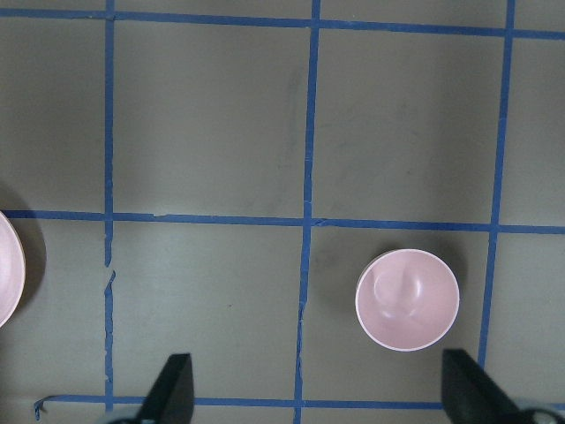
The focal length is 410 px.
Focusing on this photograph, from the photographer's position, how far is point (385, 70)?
491 mm

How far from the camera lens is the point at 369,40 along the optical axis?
487 mm

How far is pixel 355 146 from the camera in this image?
1.639ft

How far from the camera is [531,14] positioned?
0.489 meters

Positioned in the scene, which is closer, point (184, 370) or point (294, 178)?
point (184, 370)

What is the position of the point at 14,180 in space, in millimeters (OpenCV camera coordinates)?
(-324, -39, 491)

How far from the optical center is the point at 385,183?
1.659 feet

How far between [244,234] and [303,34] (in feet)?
0.819

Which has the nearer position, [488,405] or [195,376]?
[488,405]

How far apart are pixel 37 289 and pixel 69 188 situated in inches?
5.20

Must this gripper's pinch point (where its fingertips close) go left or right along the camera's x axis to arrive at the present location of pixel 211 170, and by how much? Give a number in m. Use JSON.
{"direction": "left", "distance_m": 0.100}

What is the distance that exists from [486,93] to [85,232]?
0.518m

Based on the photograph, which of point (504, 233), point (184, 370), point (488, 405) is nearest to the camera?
point (488, 405)

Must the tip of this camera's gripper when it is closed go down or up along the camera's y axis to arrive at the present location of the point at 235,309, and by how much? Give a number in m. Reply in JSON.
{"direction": "down", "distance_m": 0.063}

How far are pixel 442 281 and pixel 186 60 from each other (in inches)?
15.73

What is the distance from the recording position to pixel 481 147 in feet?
1.654

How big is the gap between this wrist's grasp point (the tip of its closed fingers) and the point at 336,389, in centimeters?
41.1

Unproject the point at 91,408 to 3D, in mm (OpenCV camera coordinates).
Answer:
(-246, 250, 523)

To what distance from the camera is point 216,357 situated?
521mm

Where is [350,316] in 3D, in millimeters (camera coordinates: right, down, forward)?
(85, 132, 522)

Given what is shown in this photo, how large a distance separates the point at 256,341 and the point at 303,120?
282mm

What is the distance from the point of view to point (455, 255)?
51.8cm

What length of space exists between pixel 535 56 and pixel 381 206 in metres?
0.258

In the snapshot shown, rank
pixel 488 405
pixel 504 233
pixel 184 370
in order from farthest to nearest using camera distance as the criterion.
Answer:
pixel 504 233
pixel 184 370
pixel 488 405

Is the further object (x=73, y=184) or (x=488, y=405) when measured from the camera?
(x=73, y=184)

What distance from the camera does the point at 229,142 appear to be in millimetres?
495

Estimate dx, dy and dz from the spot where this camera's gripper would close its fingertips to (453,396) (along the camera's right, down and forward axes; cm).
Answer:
(4.4, 0.3, -2.4)
